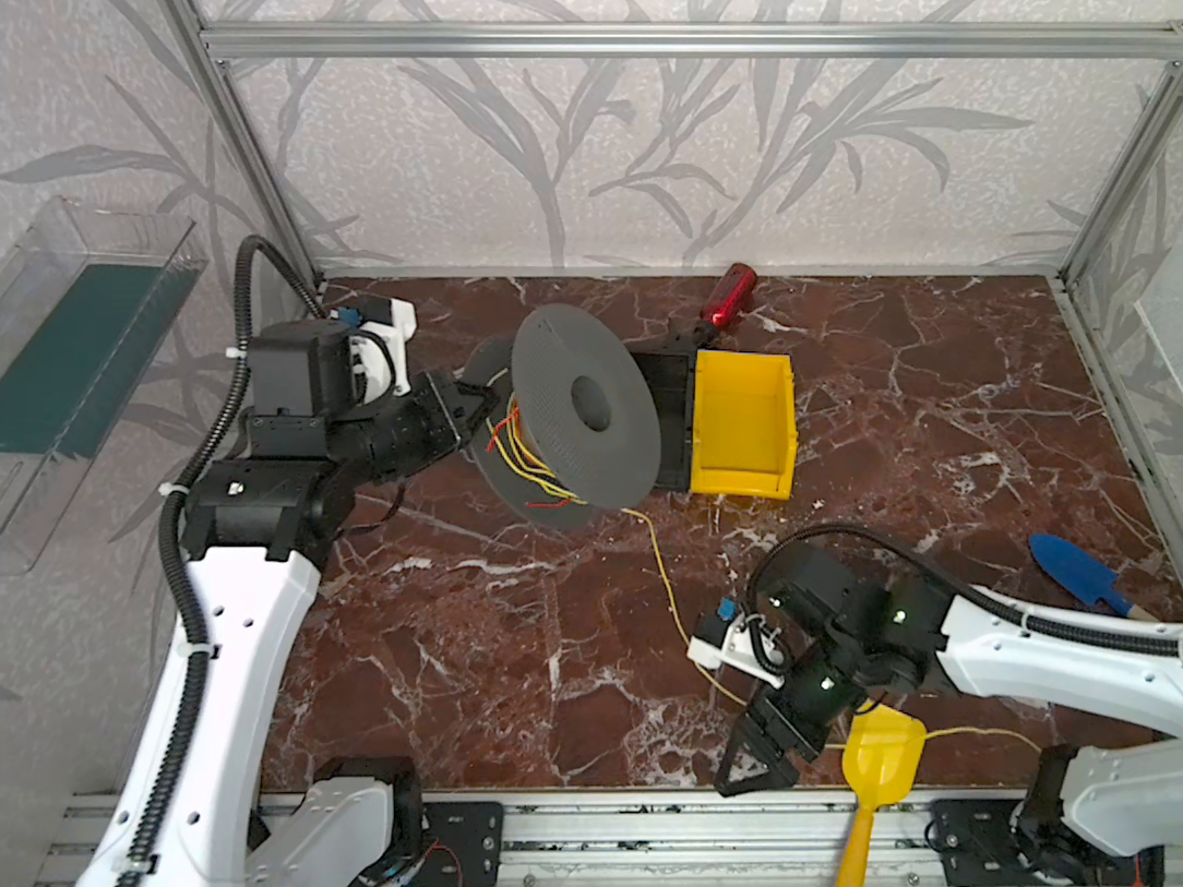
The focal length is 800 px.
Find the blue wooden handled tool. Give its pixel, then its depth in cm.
(1084, 576), 92.4 cm
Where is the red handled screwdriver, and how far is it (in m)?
(736, 289), 1.167 m
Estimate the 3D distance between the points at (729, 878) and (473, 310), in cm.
78.7
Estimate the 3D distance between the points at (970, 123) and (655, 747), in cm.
87.1
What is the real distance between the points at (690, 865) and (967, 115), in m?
0.940
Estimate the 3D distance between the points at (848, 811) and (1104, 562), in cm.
42.4
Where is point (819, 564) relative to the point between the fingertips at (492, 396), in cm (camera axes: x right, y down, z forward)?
28.1, 13.3, -6.8
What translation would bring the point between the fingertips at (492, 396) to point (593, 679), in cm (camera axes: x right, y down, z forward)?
8.1, 30.9, 12.9
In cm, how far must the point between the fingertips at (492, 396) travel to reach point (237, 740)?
35.2
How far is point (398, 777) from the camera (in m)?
0.658
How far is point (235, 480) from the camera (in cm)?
48.8
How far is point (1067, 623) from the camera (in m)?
0.527
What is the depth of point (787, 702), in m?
0.688
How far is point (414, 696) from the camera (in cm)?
84.5
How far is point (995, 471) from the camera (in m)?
1.019
